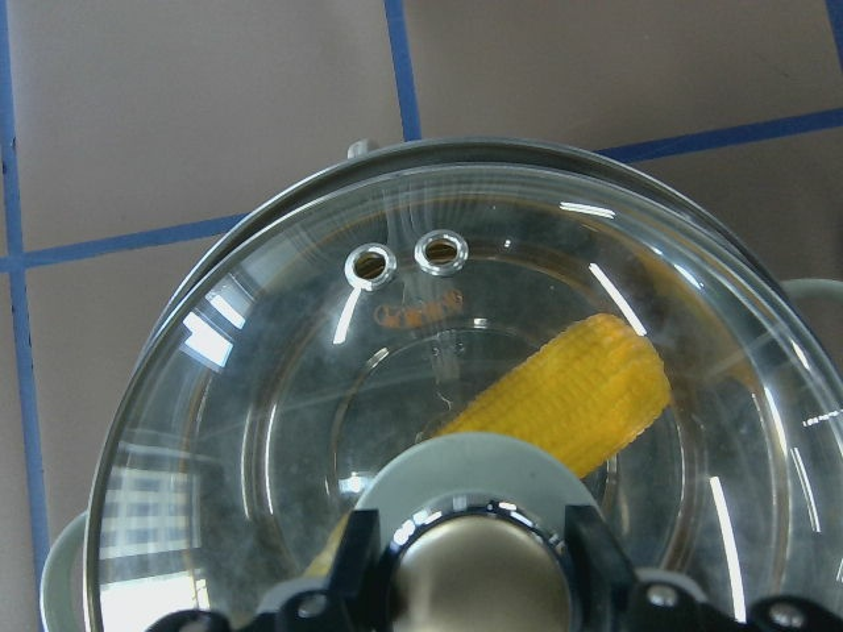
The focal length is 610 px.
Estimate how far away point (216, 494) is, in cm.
22.4
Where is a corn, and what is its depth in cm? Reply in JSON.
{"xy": [589, 391], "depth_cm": 22.8}
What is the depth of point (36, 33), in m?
0.367
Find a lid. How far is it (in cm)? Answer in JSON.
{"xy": [208, 473], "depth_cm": 22.2}
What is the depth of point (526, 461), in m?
0.156
